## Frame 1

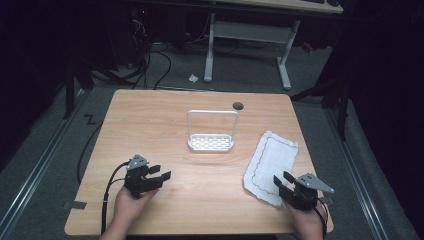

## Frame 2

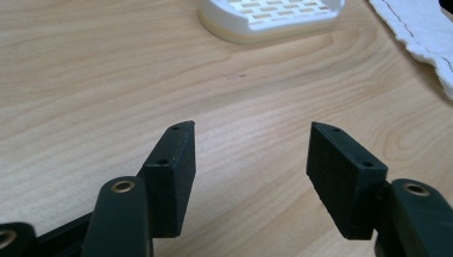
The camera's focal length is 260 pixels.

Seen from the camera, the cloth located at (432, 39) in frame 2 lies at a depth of 0.322 m.
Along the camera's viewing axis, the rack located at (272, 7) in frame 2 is 0.250 m out.
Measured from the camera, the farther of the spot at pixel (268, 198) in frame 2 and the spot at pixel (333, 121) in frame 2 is the spot at pixel (333, 121) in frame 2.
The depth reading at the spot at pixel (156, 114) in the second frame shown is 0.159 m.
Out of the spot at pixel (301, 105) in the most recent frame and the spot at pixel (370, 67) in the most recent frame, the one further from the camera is the spot at pixel (370, 67) in the most recent frame.
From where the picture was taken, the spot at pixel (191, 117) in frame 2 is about 0.165 m away.
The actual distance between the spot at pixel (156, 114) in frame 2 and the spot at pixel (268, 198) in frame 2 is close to 0.083 m.
